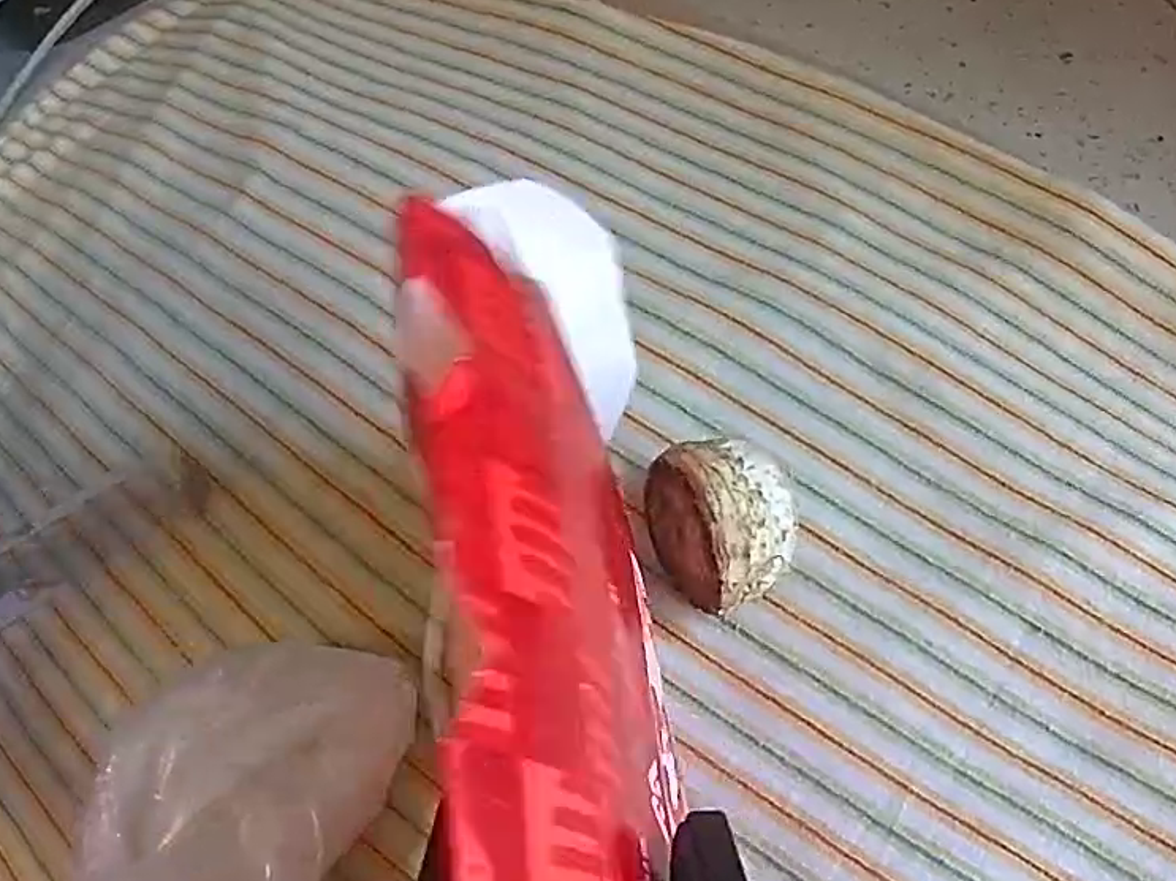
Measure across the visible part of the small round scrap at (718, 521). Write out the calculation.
True size ≈ 3.1 cm
Opposite edges: (694, 441), (744, 603)
Size in the image = √((744 - 694)² + (603 - 441)²) = 170 px
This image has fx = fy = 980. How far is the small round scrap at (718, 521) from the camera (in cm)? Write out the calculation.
Depth = focal length × true size / size in the image = 980 × 3.1 / 170 = 17.9 cm
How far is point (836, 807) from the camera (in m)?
0.168
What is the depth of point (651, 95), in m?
0.250
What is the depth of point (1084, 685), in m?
0.170
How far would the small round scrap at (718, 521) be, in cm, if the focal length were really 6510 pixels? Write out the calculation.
Depth = focal length × true size / size in the image = 6510 × 3.1 / 170 = 118.7 cm
